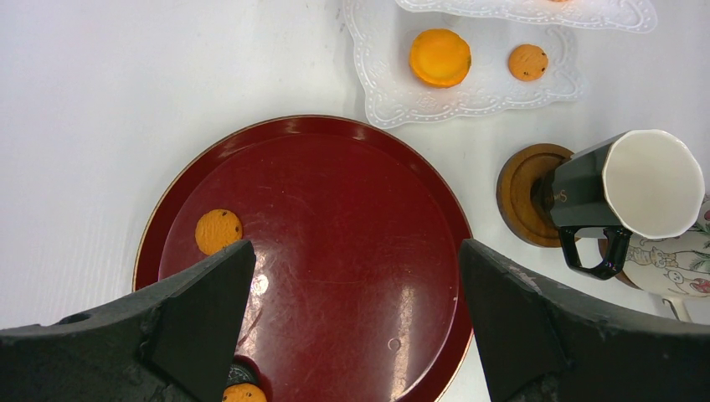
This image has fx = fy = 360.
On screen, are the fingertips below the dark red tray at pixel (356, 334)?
No.
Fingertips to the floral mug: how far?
0.331 meters.
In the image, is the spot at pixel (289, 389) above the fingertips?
No.
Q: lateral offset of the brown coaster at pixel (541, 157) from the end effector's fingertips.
Right by 0.193 meters.
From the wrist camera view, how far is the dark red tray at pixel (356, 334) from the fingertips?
0.214 meters.
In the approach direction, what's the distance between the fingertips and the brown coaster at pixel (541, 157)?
0.196 meters.
